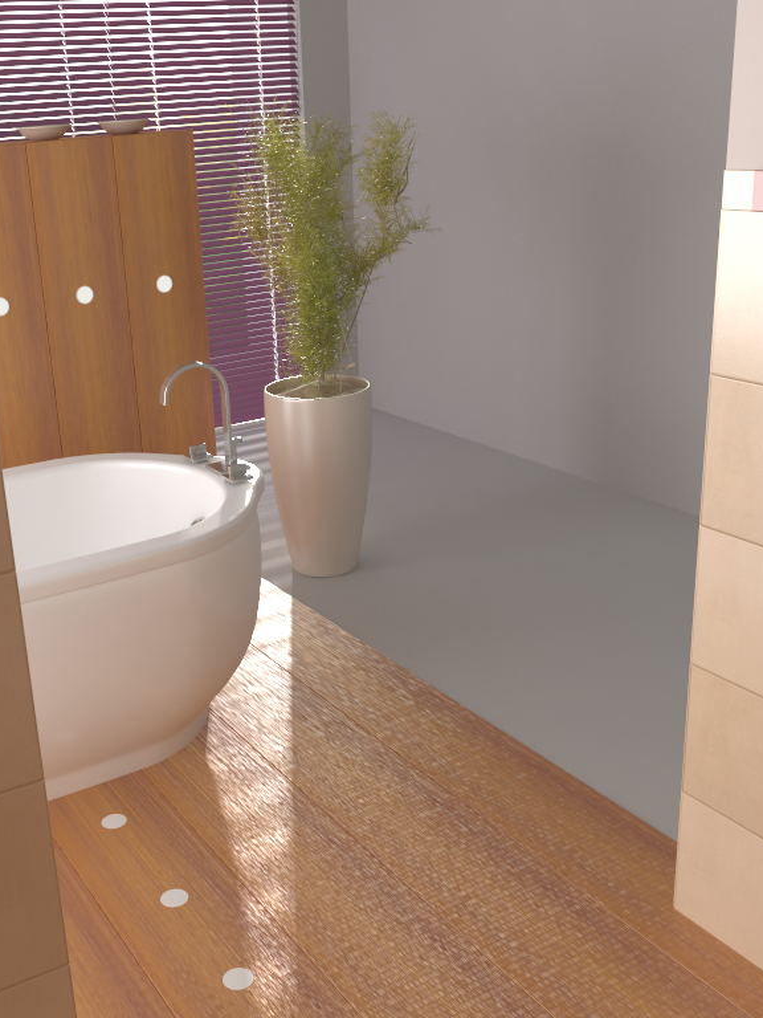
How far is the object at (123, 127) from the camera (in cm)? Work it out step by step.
Edge pixels: (99, 124), (148, 121)
True span ≈ 16.0 cm
Span in pixels = sqrt((148 - 99)^2 + (124 - 121)^2) = 49 px
Focal length ≈ 1170 px
Distance from the camera = focal length * true span / span in pixels = 1170 * 16.0 / 49 = 382.0 cm
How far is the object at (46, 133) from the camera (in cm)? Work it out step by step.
Edge pixels: (18, 132), (69, 127)
True span ≈ 16.0 cm
Span in pixels = sqrt((69 - 18)^2 + (132 - 127)^2) = 51 px
Distance from the camera = focal length * true span / span in pixels = 1170 * 16.0 / 51 = 367.1 cm
